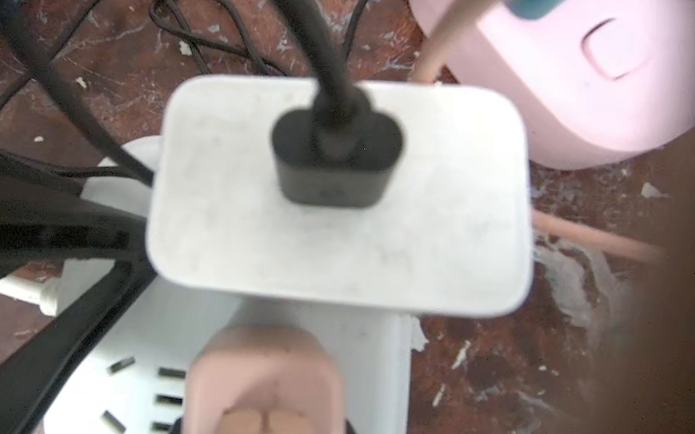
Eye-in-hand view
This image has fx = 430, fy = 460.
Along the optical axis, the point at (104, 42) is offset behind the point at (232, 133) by 8.6 cm.
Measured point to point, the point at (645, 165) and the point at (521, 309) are 6.5 cm apart.
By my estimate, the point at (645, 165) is 17.5 cm from the camera.
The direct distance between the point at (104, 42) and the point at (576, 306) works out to 19.1 cm.
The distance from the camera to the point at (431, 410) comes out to 15.5 cm.
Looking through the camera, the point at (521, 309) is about 16.3 cm away.
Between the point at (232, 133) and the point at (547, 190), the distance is 13.7 cm.
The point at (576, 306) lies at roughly 16.7 cm from the camera.
